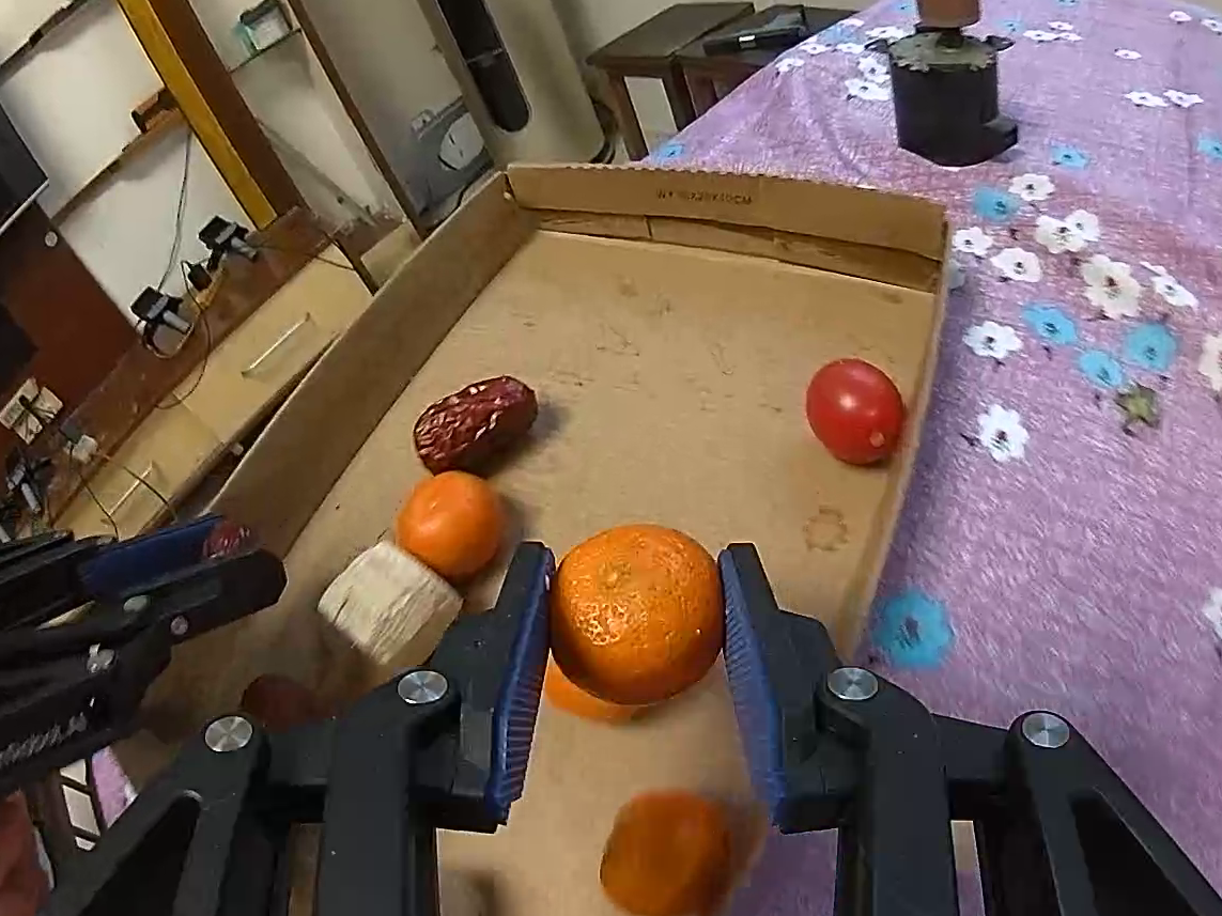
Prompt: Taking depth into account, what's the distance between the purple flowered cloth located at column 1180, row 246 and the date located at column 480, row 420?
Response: About 11.2 inches

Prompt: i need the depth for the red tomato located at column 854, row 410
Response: About 7.1 inches

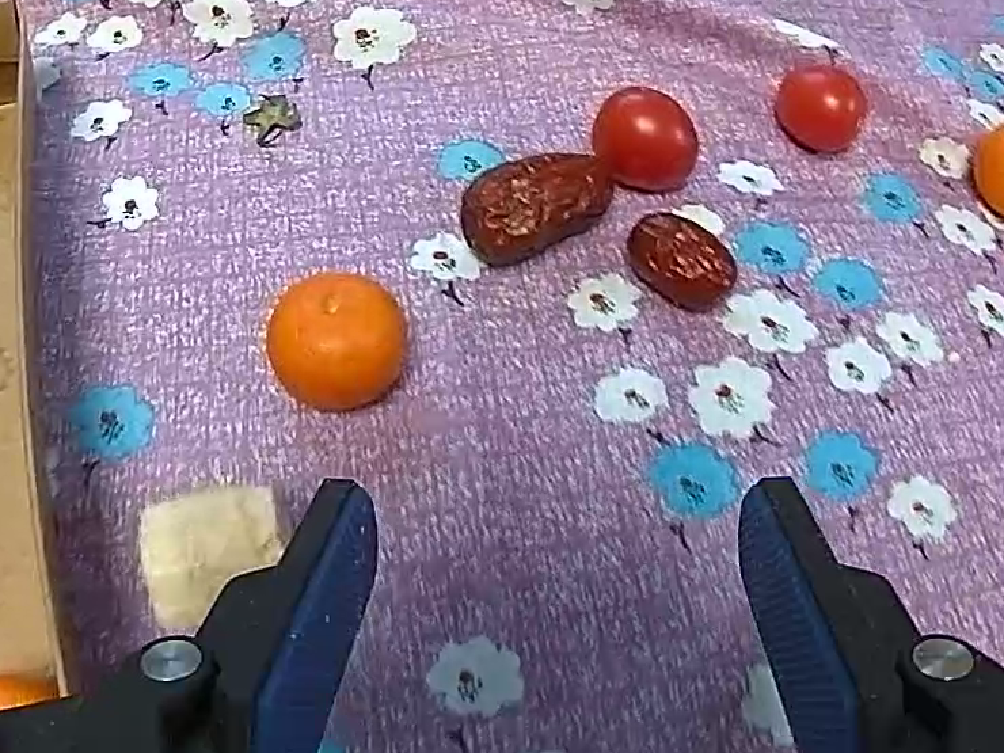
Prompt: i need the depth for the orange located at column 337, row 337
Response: About 7.3 inches

